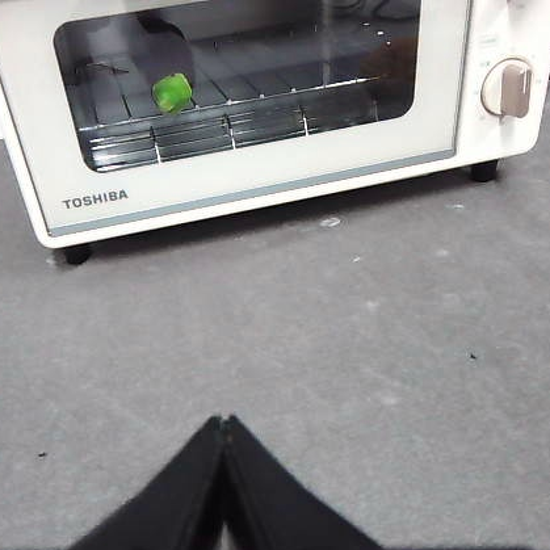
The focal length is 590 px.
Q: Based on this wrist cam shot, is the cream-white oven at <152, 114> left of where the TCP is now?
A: Yes
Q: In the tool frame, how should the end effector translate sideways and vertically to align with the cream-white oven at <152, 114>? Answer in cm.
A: 4.5 cm to the left, 5.8 cm up
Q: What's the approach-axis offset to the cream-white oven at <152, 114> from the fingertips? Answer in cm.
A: Roughly 28.9 cm
